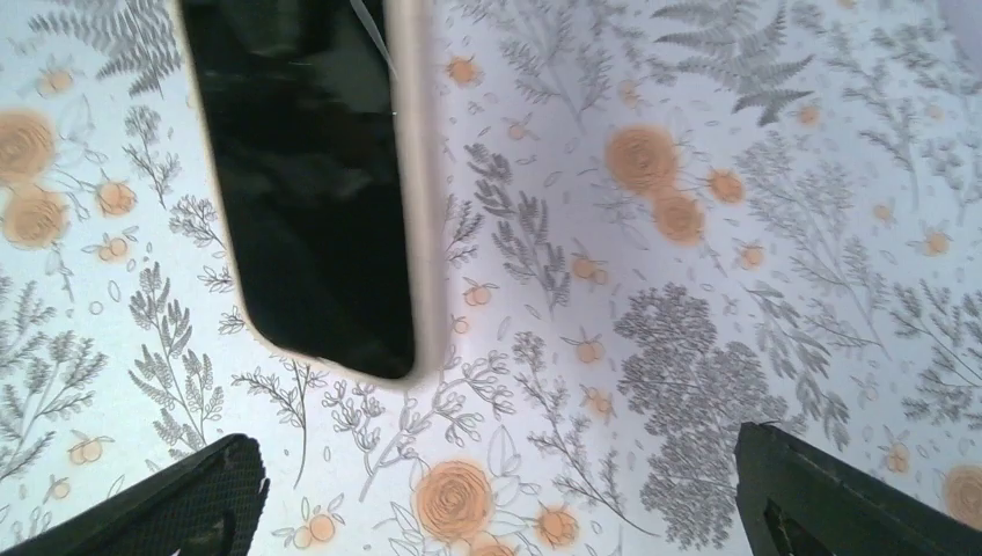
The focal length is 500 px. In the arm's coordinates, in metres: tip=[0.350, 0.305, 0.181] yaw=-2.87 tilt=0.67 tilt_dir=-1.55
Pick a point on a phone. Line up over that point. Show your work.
Phone: at (307, 174)
Going straight down, the gripper lands at: (446, 413)
Gap right in the picture ≈ -0.044 m
Gap up in the picture ≈ 0.063 m
Picture right, in the arm's axes = (cos(yaw), sin(yaw)) = (cos(-2.87), sin(-2.87)) = (-0.963, -0.268)
Picture up, in the arm's axes = (-sin(yaw), cos(yaw)) = (0.268, -0.963)
Move = gap right * picture right + gap up * picture up = -0.044 * (-0.963, -0.268) + 0.063 * (0.268, -0.963) = (0.059, -0.049) m
New position = tip + move = (0.350, 0.305) + (0.059, -0.049) = (0.409, 0.256) m
Distance to move = sqrt(0.059^2 + (-0.049)^2) = 0.077 m
Lined up before moving (within 0.02 m)? 0.077 >= 0.02, so no
